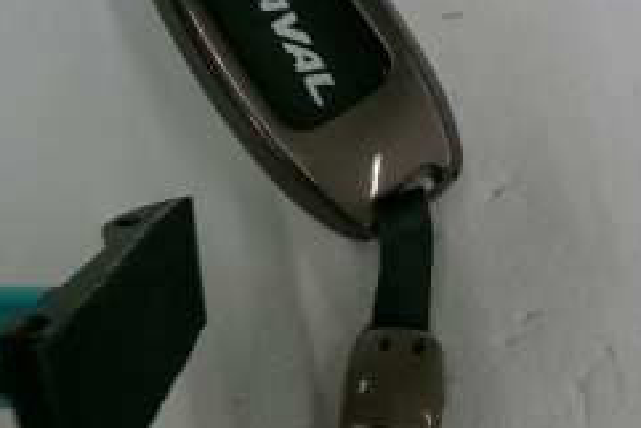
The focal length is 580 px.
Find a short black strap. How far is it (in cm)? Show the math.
Location: (402, 307)
Endpoints: (402, 325), (405, 192)
Apparent span = √((405 − 402)² + (325 − 192)²) = 133 px
Physical span ≈ 2.7 cm
Distance from the camera = focal length × physical span ÷ apparent span = 580 × 2.7 ÷ 133 = 11.8 cm
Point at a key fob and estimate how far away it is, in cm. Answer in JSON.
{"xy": [299, 49], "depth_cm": 11.5}
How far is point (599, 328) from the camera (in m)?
0.13
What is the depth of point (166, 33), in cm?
12.7
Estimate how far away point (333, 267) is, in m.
0.13
